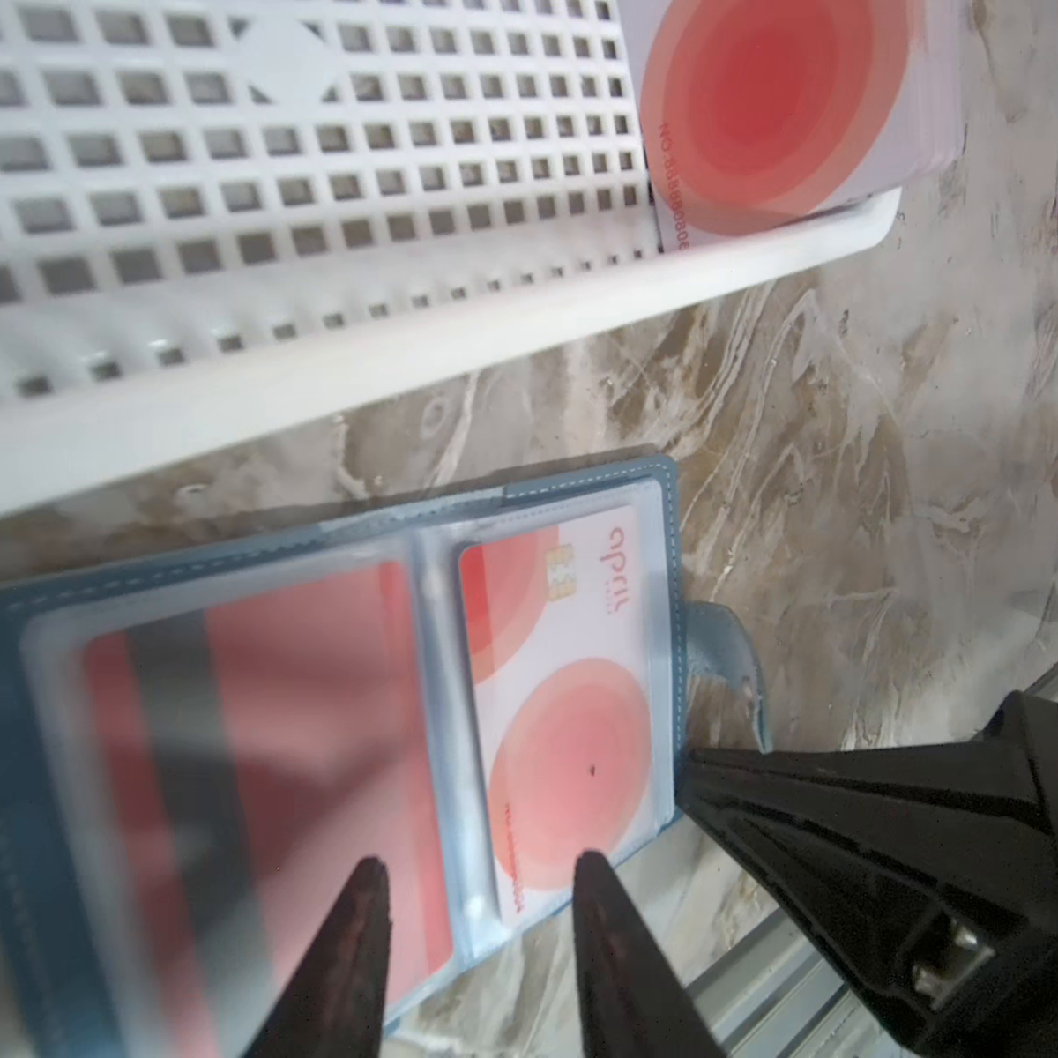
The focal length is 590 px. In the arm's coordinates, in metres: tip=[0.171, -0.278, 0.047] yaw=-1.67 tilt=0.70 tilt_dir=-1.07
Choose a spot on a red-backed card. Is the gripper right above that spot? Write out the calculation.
Red-backed card: pixel (259, 725)
Where the gripper would land: (383, 811)
Error right in the picture ≈ -0.023 m
Error up in the picture ≈ 0.022 m
Picture right, in the arm's axes = (cos(yaw), sin(yaw)) = (cos(-1.67), sin(-1.67)) = (-0.099, -0.995)
Picture up, in the arm's axes = (-sin(yaw), cos(yaw)) = (0.995, -0.099)
Move = error right * picture right + error up * picture up = -0.023 * (-0.099, -0.995) + 0.022 * (0.995, -0.099) = (0.024, 0.021) m
Goal = tip + move = (0.171, -0.278) + (0.024, 0.021) = (0.195, -0.257) m
Length of the move = sqrt(0.024^2 + 0.021^2) = 0.032 m
Lined up (within 0.02 m)? 0.032 >= 0.02, so no
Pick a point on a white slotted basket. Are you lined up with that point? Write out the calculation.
White slotted basket: pixel (36, 248)
Where the gripper would land: (383, 811)
Error right in the picture ≈ -0.051 m
Error up in the picture ≈ 0.093 m
Picture right, in the arm's axes = (cos(yaw), sin(yaw)) = (cos(-1.67), sin(-1.67)) = (-0.099, -0.995)
Picture up, in the arm's axes = (-sin(yaw), cos(yaw)) = (0.995, -0.099)
Move = error right * picture right + error up * picture up = -0.051 * (-0.099, -0.995) + 0.093 * (0.995, -0.099) = (0.098, 0.042) m
Goal = tip + move = (0.171, -0.278) + (0.098, 0.042) = (0.269, -0.236) m
Length of the move = sqrt(0.098^2 + 0.042^2) = 0.107 m
Lined up (within 0.02 m)? 0.107 >= 0.02, so no
